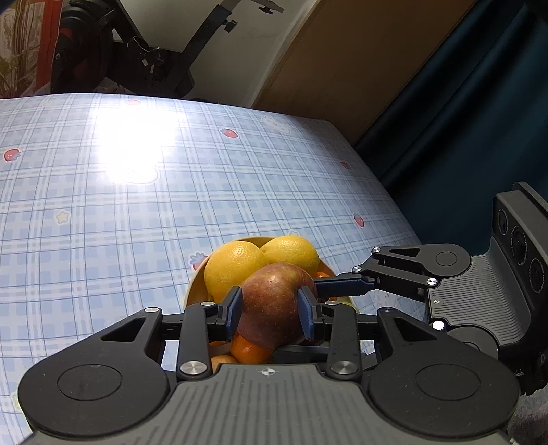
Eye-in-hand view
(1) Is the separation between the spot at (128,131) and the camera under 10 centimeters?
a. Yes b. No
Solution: b.
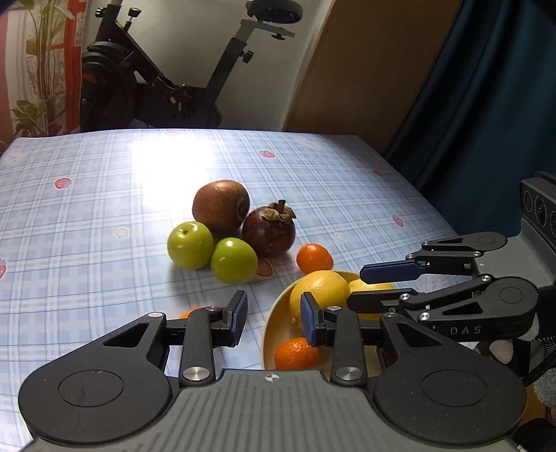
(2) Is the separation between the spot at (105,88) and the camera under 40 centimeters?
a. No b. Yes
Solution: a.
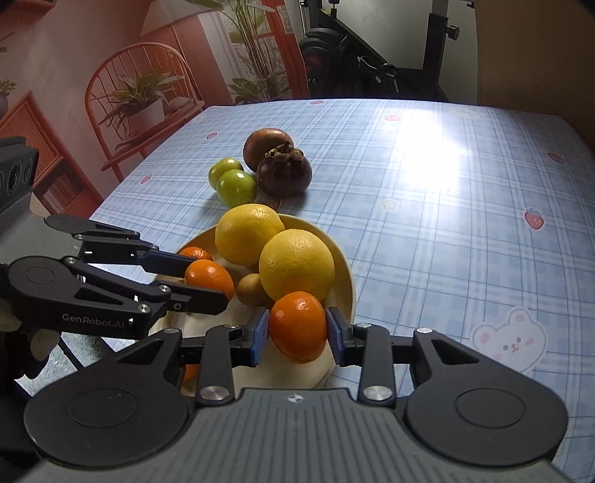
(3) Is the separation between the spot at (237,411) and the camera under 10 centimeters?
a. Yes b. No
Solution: a.
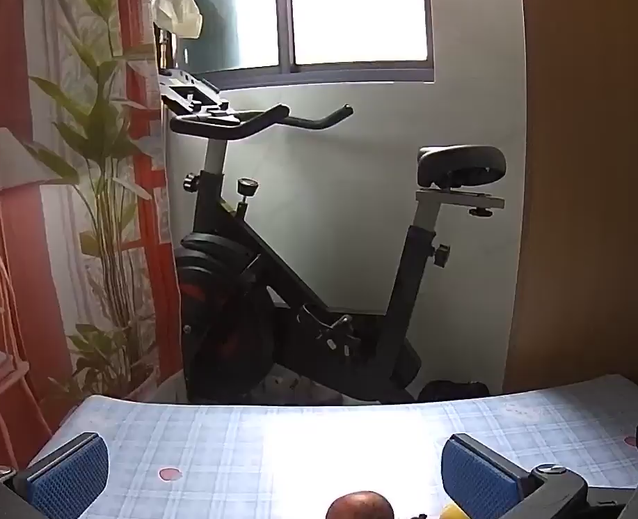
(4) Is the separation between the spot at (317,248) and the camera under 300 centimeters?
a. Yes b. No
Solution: a.
